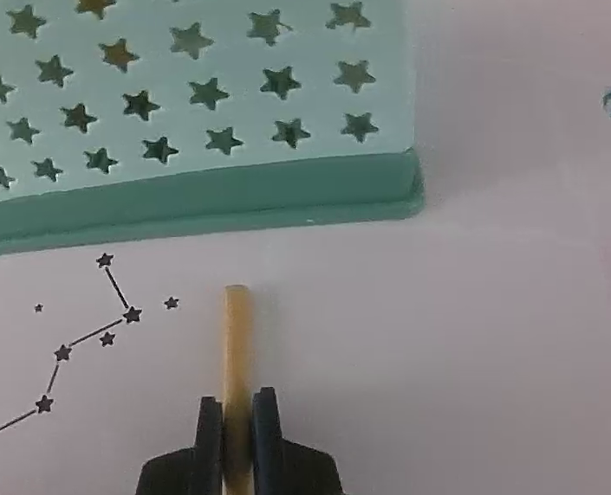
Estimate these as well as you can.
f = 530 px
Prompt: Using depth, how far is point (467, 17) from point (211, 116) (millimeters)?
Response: approximately 181 millimeters

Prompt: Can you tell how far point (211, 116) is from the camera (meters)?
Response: approximately 0.132 meters

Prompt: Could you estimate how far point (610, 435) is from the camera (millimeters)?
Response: approximately 124 millimeters

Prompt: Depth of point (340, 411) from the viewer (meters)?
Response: approximately 0.139 meters

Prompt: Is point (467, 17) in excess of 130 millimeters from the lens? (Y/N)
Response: Y

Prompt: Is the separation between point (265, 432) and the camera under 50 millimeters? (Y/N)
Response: N

